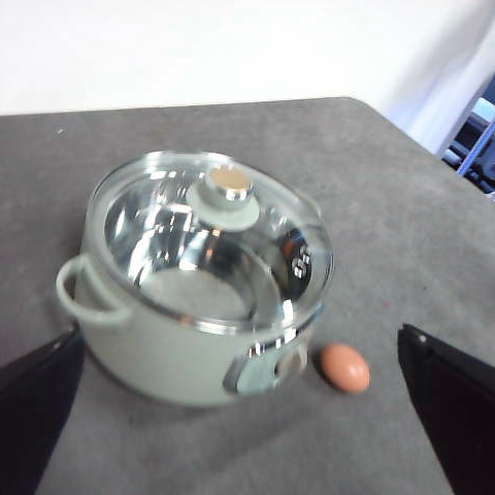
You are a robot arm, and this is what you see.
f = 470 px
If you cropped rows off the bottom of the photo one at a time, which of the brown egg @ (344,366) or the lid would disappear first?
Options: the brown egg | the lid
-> the brown egg
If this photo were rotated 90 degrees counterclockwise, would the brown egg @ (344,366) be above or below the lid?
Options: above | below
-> above
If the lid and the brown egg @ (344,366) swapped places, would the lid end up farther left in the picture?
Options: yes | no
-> no
